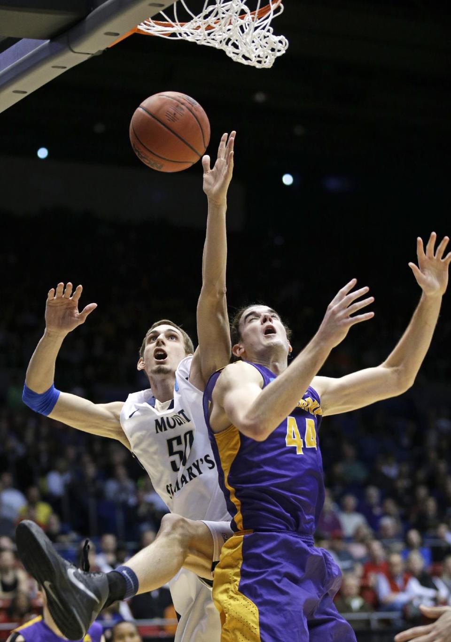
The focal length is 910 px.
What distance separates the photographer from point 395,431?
1401 centimetres

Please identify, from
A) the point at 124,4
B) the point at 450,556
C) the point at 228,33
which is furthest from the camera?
the point at 450,556

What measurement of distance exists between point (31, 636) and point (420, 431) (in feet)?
32.9

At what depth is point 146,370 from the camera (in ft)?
14.6

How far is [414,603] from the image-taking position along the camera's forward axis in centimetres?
869

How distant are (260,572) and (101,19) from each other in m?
2.00

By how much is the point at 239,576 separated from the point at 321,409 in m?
0.80

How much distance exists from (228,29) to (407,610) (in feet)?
19.6

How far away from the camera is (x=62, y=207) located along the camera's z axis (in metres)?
15.3

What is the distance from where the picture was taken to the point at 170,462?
165 inches

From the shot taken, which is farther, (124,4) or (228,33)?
(228,33)

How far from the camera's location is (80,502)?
32.7 ft

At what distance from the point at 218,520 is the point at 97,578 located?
0.97 m

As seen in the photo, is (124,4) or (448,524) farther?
(448,524)

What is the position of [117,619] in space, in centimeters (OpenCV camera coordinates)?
(-88, 244, 741)

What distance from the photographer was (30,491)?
9789 millimetres

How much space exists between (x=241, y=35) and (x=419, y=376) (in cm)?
1161

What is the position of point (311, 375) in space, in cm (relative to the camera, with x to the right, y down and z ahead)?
(29, 18, 306)

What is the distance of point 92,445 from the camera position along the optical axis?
1155 centimetres

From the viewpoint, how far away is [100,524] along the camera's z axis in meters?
9.90

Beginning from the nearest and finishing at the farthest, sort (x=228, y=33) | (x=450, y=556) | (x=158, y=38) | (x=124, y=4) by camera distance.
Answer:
1. (x=124, y=4)
2. (x=228, y=33)
3. (x=450, y=556)
4. (x=158, y=38)

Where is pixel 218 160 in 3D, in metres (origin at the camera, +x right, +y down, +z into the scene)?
(-0.03, -0.66, 3.70)
